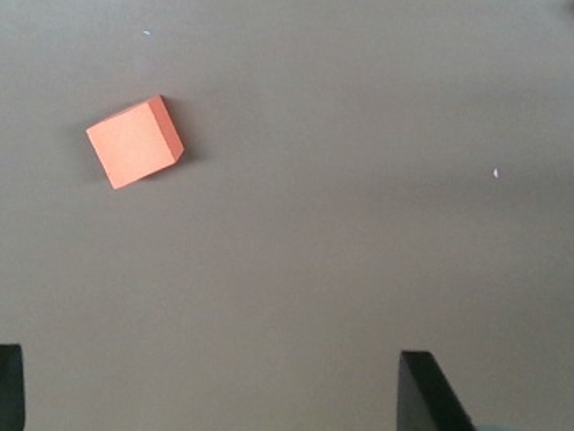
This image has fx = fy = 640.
Operator: How far back from the lens is the orange block (meters)? No need to be exact.
Robot: 0.57 m
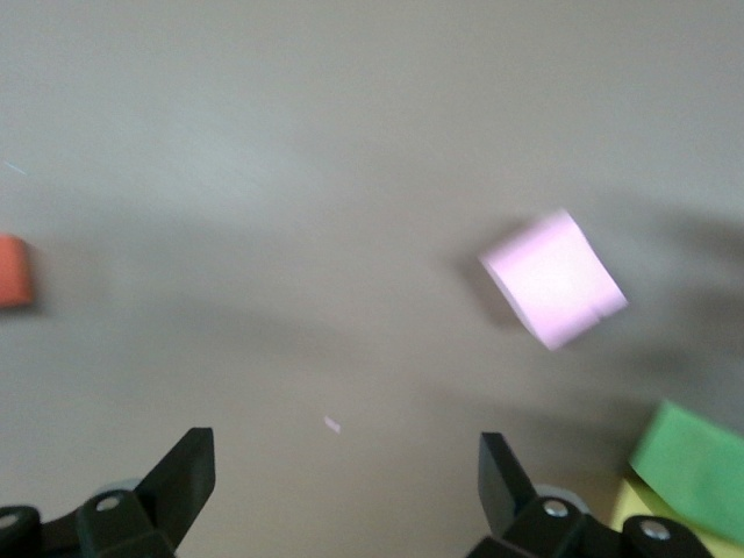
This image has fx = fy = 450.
Operator: How far back from the lens is the orange block (meters)? No need to be exact.
Robot: 0.40 m
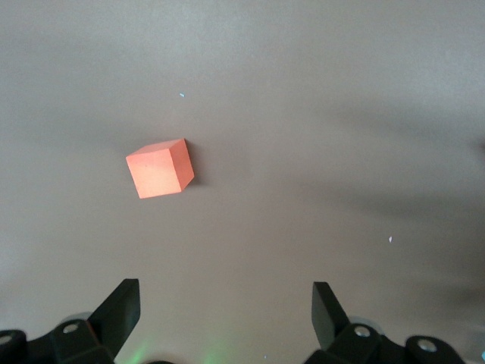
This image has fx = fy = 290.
Operator: How far back from the lens is the orange block (meters)? No need to be exact.
Robot: 0.38 m
